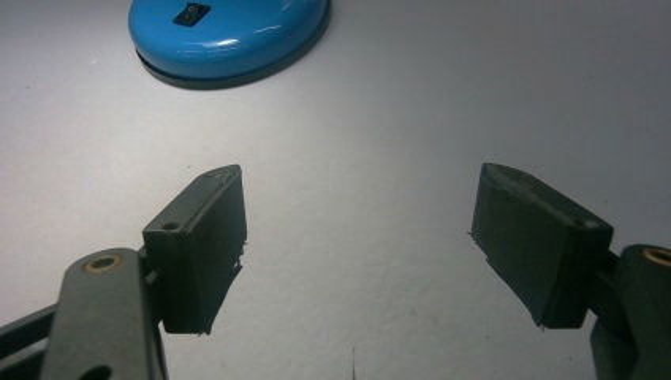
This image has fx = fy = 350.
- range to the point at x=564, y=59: 20.0 centimeters
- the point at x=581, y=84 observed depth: 18.9 centimeters
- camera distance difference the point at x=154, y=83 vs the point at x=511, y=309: 9.4 centimeters
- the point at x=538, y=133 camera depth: 17.5 centimeters
